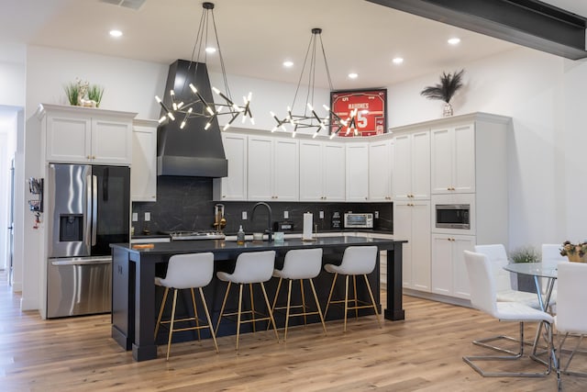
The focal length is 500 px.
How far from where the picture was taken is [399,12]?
5199 millimetres

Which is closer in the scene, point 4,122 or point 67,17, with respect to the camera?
point 67,17

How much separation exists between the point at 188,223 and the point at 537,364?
4871 millimetres

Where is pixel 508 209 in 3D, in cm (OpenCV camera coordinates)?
(282, 18, 659)

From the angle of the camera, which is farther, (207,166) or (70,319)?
(207,166)

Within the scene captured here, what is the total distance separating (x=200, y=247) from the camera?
468 centimetres

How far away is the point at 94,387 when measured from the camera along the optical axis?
356cm

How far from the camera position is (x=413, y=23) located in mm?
5539

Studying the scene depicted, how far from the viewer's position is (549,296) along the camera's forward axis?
13.9ft

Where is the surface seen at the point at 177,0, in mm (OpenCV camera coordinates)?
(-1142, -1924, 4957)

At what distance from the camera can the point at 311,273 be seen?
4965 millimetres

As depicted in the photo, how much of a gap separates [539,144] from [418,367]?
3.63m

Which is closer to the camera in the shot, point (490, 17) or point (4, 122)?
point (490, 17)

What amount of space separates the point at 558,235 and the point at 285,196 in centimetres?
379

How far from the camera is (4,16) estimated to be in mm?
5371

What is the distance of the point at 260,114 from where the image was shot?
802cm

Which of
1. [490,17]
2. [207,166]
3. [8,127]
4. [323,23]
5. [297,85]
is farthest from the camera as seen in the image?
[8,127]

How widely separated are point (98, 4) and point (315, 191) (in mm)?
4267

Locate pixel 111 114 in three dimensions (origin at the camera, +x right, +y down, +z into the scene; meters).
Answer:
(-2.22, -1.00, 6.14)

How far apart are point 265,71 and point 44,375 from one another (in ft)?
16.9

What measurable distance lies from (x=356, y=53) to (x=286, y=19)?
1489 millimetres

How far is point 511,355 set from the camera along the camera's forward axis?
4.36 metres

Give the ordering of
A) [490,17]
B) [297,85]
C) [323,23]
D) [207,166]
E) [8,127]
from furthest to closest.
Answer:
[8,127] > [297,85] > [207,166] > [323,23] > [490,17]
